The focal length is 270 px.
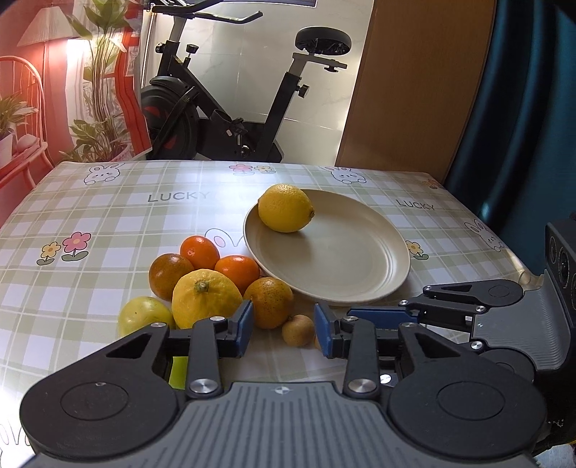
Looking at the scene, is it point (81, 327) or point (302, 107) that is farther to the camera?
point (302, 107)

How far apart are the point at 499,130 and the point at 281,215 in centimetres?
58.9

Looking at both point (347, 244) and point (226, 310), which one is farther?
point (347, 244)

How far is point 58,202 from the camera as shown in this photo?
0.999 feet

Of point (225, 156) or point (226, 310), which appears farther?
point (225, 156)

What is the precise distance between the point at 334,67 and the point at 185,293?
946 mm

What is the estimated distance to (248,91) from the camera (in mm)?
1174

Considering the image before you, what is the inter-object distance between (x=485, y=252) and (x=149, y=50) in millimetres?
1674

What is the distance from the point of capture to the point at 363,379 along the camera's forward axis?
6.1 centimetres

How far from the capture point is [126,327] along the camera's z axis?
0.160m

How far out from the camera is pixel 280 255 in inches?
11.43

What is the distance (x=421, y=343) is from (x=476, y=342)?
7.1 cm

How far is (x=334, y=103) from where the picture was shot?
1.112 metres

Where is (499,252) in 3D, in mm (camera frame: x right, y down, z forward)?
(397, 17, 378)

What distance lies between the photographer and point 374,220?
34.5cm

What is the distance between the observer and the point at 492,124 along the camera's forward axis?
45.5 centimetres

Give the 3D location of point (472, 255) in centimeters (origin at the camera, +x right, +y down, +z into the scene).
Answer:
(30.6, 1.9, 35.7)

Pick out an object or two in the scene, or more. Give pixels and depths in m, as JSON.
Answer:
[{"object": "table", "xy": [108, 216], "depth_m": 0.300}]
